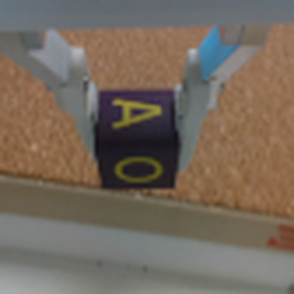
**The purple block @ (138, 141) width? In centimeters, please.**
Something like 3.9 centimeters.

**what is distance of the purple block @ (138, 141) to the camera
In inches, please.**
About 7.1 inches.

